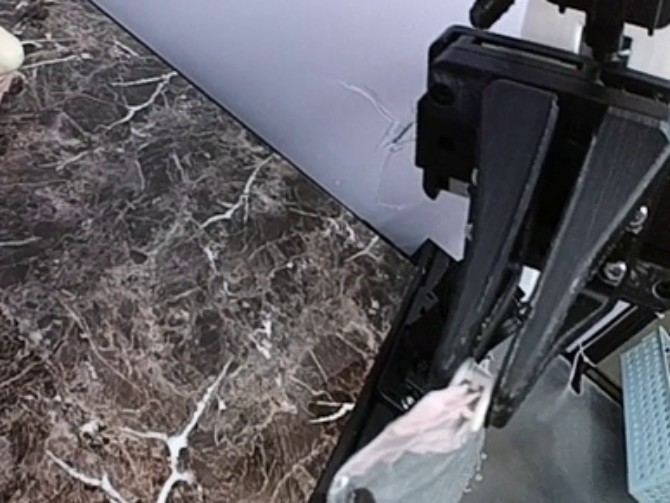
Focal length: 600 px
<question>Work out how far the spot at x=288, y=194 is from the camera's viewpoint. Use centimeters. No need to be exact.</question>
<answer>71 cm.</answer>
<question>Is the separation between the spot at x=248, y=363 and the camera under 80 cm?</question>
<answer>Yes.</answer>
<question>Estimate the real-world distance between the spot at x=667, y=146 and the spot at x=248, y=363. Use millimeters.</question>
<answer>432 mm.</answer>
